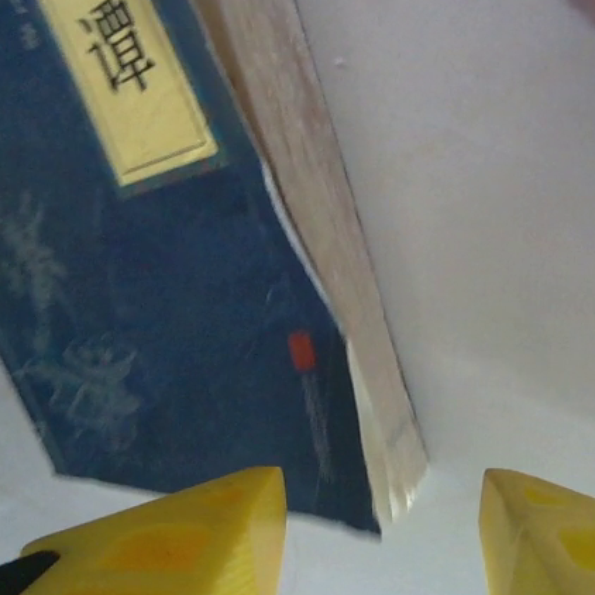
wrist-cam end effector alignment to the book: 54 millimeters to the left, then 29 millimeters up
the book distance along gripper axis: 44 millimeters
